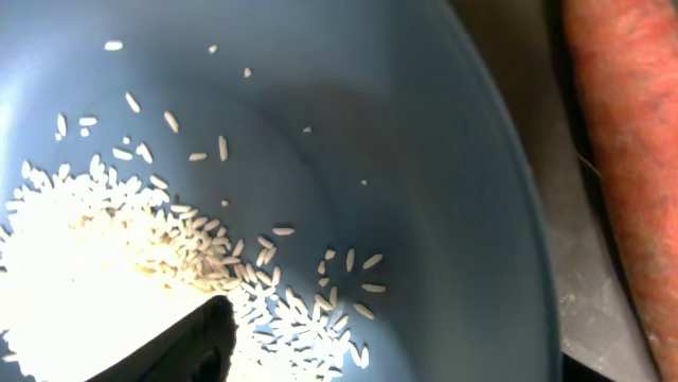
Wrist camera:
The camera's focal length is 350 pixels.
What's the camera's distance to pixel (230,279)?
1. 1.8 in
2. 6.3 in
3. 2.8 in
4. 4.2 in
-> 4. 4.2 in
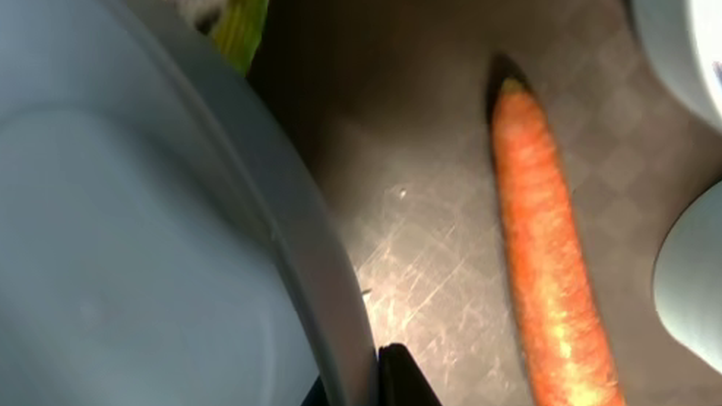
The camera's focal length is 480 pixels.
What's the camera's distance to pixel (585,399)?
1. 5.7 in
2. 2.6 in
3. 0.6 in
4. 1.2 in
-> 1. 5.7 in
